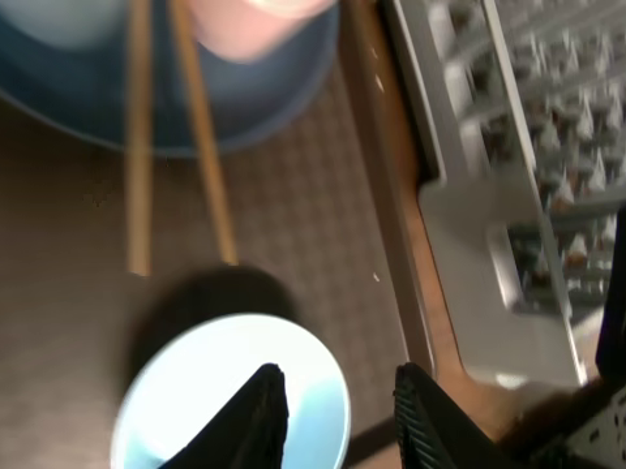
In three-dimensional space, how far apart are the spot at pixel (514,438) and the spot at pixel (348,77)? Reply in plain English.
0.333 m
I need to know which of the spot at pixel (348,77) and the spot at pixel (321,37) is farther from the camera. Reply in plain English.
It's the spot at pixel (348,77).
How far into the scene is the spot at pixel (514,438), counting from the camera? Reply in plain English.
0.358 m.
